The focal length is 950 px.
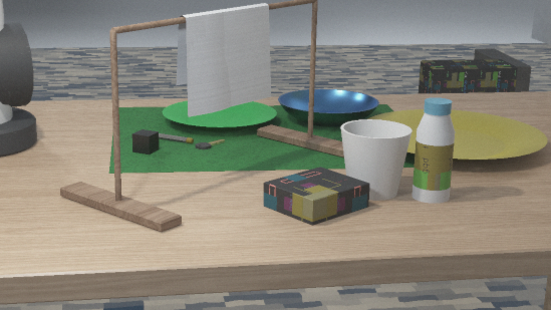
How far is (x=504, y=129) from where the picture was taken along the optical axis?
133.4 centimetres

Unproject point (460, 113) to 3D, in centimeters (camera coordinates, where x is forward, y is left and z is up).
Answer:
(139.2, -27.0, 6.0)

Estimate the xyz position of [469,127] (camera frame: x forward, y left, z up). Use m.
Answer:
(1.358, -0.276, 0.039)

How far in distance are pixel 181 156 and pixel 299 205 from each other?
10.47 inches

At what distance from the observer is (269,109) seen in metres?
1.397

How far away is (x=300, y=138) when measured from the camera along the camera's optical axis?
1265mm

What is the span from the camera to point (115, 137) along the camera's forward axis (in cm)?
99.5

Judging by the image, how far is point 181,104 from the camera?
1415 mm

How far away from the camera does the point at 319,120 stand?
133.8 centimetres

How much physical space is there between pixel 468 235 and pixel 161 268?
32.1 centimetres

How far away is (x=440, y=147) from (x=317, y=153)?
22.8 centimetres

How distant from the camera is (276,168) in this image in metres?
1.179

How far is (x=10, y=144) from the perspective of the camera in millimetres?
1197

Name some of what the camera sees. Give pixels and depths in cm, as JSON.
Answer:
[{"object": "box", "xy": [316, 195], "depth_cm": 100.1}, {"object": "block", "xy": [145, 141], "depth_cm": 121.7}, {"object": "plate", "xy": [222, 118], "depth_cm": 138.3}, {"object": "bowl", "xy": [329, 104], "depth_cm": 144.9}]

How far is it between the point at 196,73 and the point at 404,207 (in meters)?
0.276
